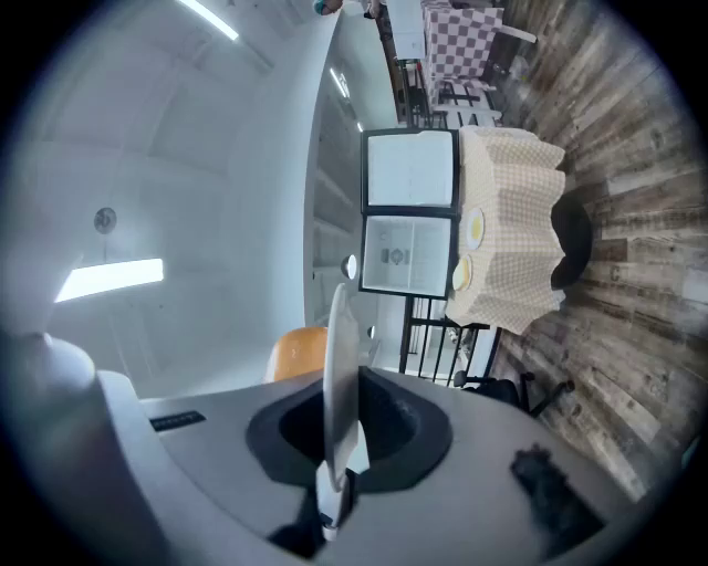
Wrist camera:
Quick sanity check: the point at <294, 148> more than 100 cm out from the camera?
yep
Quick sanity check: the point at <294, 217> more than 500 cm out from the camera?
nope
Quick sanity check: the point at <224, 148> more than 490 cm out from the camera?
nope
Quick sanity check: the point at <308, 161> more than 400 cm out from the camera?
nope
